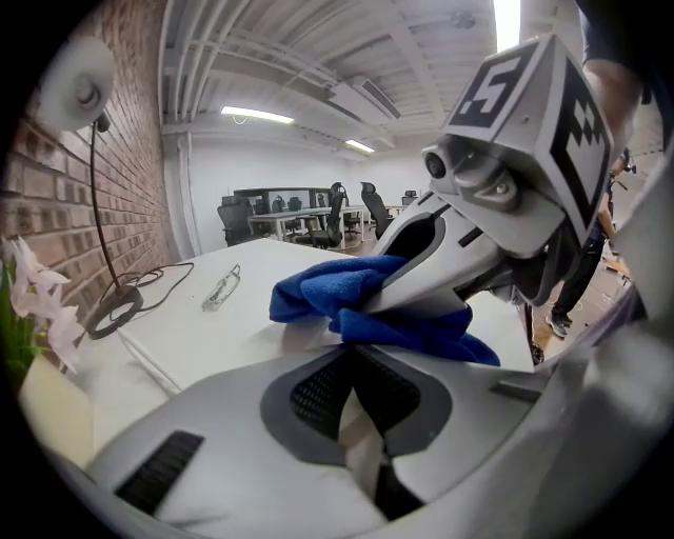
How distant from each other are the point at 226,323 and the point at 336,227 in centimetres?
199.7

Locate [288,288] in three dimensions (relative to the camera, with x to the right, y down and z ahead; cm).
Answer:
(-5.2, 2.2, 12.8)

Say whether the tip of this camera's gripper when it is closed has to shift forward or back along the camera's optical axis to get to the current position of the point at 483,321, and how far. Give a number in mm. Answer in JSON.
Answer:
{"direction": "forward", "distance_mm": 41}

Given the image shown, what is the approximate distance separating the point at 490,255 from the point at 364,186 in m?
2.318

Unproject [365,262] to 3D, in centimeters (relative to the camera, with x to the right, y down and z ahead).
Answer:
(1.3, -0.1, 12.5)

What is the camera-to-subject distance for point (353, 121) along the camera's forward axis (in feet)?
9.040

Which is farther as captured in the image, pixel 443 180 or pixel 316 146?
pixel 316 146

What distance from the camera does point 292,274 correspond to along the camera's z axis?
0.296m

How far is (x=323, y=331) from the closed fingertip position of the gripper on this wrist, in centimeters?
6.6

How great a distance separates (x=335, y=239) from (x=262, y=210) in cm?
265.3

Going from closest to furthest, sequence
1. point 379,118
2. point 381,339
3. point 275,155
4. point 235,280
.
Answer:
1. point 381,339
2. point 235,280
3. point 379,118
4. point 275,155

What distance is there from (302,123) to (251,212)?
2.348 metres

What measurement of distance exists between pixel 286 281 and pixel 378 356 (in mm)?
95

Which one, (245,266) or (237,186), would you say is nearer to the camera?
(245,266)

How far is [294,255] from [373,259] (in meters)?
0.325

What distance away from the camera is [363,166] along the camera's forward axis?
4.786 metres

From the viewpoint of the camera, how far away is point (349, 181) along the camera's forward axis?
16.755 feet

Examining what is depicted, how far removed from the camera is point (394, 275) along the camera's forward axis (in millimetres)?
112

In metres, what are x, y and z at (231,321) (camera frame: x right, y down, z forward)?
(-0.150, 0.074, 0.167)

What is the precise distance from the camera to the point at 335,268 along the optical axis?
0.127 metres

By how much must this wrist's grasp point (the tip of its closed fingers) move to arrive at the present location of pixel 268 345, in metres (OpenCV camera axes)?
(-0.091, 0.030, 0.029)

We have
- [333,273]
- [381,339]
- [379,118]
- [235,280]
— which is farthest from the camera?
[379,118]

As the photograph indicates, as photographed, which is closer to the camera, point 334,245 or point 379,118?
point 334,245

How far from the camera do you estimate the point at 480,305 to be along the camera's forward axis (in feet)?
0.584

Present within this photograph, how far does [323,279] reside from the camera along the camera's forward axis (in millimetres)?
122

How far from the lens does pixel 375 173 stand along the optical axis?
4697mm

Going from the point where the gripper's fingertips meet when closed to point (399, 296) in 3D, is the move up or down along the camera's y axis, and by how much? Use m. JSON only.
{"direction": "up", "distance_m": 0.031}
